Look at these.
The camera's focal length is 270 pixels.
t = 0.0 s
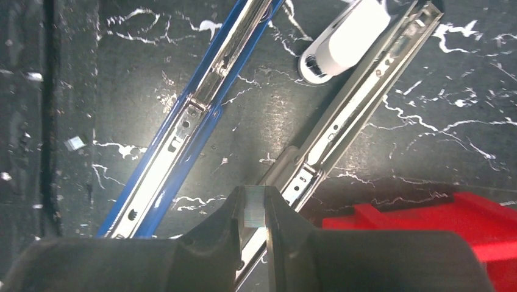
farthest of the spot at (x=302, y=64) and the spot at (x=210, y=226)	the spot at (x=302, y=64)
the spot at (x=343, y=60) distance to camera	15.2 centimetres
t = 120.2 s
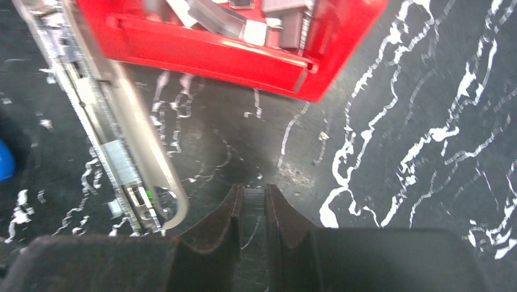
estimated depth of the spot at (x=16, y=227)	18.9 centimetres
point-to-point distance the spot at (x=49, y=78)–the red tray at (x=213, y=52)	11.6 centimetres
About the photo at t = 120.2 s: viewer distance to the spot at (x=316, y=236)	4.1 centimetres
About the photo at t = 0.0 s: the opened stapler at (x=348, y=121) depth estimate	18.6 centimetres
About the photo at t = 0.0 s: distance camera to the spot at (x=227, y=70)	17.1 centimetres
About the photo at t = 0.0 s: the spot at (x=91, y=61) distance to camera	18.9 centimetres
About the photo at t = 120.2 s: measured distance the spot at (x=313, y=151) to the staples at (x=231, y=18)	10.4 centimetres
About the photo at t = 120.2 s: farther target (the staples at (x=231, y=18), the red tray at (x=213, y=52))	the staples
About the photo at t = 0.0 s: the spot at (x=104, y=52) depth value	18.3 centimetres
